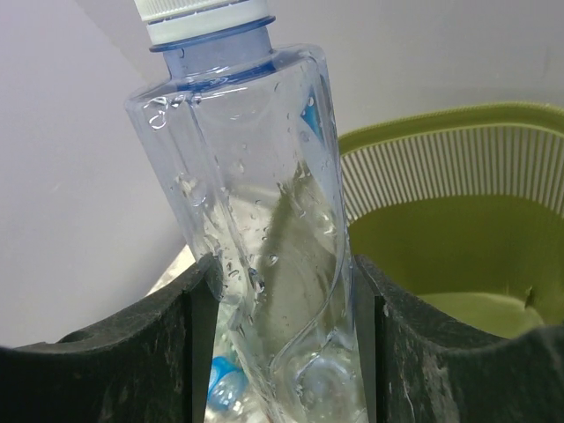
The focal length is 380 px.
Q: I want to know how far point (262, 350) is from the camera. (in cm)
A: 13.4 cm
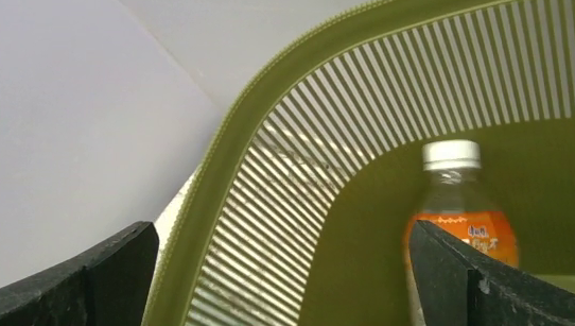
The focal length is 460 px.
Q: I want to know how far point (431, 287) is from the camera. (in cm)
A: 12.4 cm
